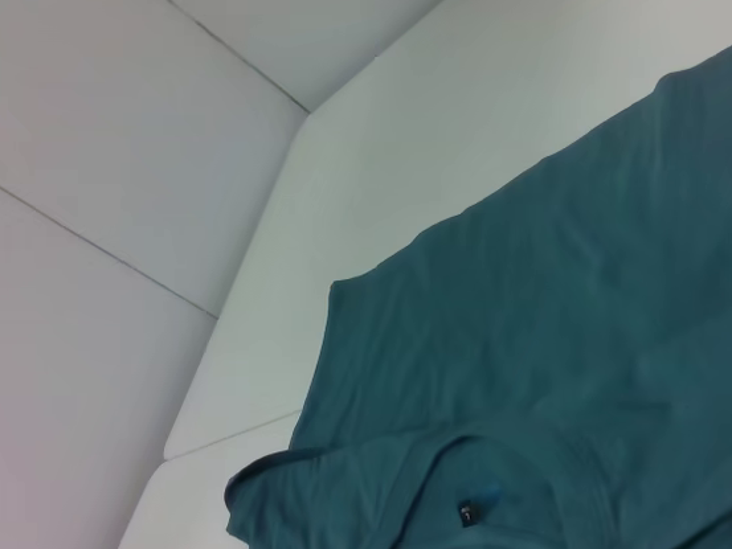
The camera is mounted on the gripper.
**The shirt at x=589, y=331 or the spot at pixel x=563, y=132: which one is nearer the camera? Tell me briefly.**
The closer one is the shirt at x=589, y=331.

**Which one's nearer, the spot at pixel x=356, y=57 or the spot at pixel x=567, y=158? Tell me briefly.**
It looks like the spot at pixel x=567, y=158 is nearer.

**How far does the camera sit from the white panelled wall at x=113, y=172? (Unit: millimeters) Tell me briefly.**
About 1071 mm.

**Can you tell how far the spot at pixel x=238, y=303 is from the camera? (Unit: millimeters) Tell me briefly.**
The camera is 1048 mm from the spot at pixel x=238, y=303.

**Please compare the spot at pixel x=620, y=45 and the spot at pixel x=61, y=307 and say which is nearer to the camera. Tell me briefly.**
the spot at pixel x=620, y=45

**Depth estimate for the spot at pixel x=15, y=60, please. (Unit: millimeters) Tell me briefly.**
1024 mm, roughly.

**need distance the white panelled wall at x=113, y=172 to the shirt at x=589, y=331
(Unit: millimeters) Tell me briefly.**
I get 777 mm.

